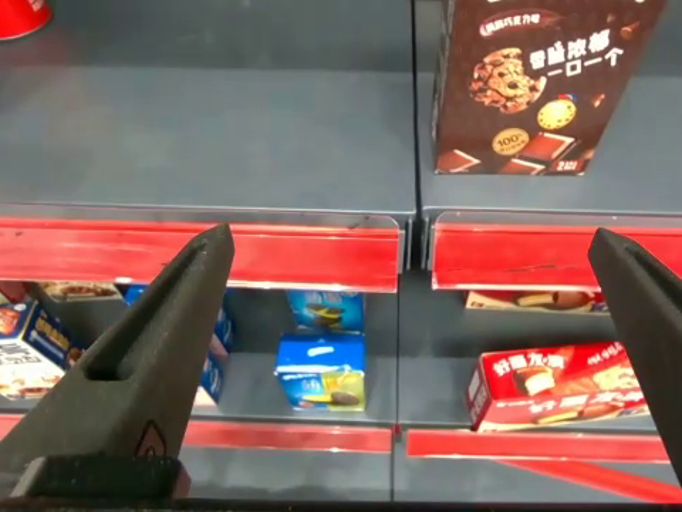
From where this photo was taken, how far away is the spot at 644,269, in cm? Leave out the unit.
9.9

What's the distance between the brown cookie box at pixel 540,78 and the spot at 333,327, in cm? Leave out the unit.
45.6

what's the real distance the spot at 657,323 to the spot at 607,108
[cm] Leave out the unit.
16.8

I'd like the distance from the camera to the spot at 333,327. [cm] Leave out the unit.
61.4

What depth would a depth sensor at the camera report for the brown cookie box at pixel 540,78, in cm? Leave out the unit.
20.7

